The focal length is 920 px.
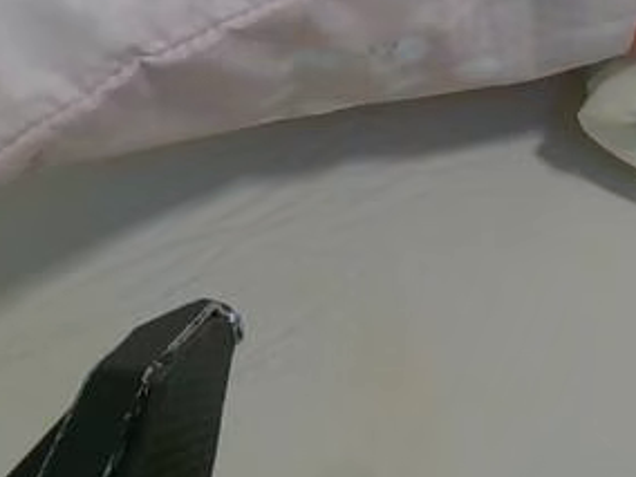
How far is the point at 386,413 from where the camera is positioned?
0.292 metres

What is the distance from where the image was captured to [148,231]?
0.337m

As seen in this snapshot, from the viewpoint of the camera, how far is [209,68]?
236mm

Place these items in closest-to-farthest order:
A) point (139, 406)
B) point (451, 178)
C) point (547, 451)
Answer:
point (139, 406) → point (547, 451) → point (451, 178)

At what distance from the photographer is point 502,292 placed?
30.2 cm

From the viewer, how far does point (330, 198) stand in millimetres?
328

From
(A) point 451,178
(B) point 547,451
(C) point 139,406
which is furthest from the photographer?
(A) point 451,178

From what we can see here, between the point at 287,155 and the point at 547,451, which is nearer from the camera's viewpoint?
the point at 547,451

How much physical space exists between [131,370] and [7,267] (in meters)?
0.273

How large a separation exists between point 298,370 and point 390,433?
0.037 m

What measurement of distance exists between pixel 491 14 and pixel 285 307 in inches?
4.82

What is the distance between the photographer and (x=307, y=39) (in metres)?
0.241

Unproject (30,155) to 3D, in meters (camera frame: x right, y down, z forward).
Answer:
(-0.068, -0.020, 0.230)

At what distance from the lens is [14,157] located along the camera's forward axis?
22.8 centimetres

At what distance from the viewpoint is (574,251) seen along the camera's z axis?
30.2 centimetres

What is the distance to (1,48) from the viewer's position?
22.2 cm

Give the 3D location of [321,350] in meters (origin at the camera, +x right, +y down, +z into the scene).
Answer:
(0.002, 0.037, 0.305)

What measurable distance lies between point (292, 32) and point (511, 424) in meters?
0.139

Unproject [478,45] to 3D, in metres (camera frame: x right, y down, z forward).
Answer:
(0.046, -0.056, 0.258)

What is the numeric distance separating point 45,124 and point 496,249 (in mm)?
153

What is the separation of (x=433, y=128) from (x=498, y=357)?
9.0 centimetres

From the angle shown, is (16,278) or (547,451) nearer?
(547,451)
